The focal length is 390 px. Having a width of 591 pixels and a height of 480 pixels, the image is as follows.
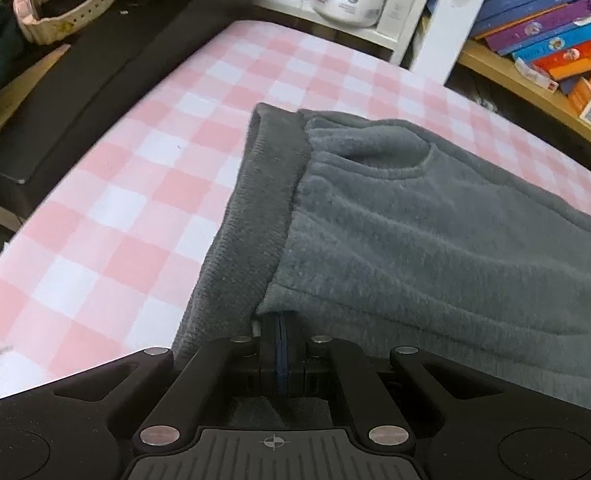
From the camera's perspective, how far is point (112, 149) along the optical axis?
211 millimetres

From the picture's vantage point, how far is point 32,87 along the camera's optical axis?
8.04 inches

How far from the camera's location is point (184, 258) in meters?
0.182

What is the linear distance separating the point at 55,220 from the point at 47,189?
0.106 ft

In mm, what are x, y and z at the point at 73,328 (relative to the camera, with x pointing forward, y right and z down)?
(146, -95, 39)

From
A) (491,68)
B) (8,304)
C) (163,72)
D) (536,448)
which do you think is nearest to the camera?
(536,448)

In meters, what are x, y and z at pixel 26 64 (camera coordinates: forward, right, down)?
(0.214, -0.196, -0.128)

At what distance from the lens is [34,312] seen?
144mm

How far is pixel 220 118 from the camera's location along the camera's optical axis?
250mm

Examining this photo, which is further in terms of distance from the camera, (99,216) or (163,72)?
(163,72)

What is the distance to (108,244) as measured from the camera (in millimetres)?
175

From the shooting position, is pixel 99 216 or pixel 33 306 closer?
pixel 33 306

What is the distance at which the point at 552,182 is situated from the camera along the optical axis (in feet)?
1.069

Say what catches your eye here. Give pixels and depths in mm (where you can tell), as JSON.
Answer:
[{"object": "grey pants", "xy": [458, 231]}, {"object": "checked mat", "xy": [149, 190], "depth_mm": 200}]

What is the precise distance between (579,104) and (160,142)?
478 millimetres

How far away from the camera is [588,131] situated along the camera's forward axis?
367 millimetres

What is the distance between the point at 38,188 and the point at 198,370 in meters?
0.169

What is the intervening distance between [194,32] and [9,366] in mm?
280
